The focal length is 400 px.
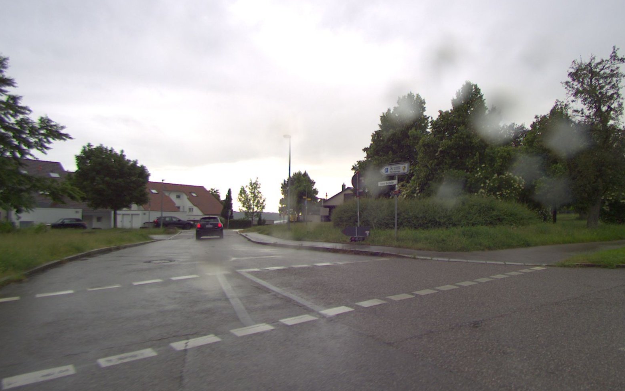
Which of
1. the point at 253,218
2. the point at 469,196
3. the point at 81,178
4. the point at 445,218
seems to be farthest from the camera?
the point at 253,218

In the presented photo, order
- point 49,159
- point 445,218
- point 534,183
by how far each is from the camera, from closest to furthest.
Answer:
1. point 445,218
2. point 534,183
3. point 49,159

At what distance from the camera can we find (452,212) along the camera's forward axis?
1763 cm

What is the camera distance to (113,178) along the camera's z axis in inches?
1526

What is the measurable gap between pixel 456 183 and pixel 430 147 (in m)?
2.99

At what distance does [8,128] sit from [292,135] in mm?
14053

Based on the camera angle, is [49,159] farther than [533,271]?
Yes

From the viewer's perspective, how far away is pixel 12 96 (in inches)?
696

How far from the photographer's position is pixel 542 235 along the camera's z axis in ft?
51.3

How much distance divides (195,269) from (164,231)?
94.7 ft

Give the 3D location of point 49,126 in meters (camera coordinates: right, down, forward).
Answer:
(-12.10, -3.03, 19.00)

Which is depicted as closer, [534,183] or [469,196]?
[469,196]

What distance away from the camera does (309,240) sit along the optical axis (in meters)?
16.0

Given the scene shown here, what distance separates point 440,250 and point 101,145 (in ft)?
110

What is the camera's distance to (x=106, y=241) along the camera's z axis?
48.1ft

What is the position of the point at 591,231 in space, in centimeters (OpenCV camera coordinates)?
(1261, 153, 1727)

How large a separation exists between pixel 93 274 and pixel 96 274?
0.18 feet

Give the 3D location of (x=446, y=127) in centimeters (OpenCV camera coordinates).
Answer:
(887, -432, 2600)

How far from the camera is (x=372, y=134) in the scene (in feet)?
112

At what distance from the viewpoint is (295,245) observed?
14893 millimetres

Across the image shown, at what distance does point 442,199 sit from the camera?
70.1 ft

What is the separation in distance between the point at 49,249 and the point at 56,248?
0.90 ft

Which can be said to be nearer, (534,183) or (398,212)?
(398,212)
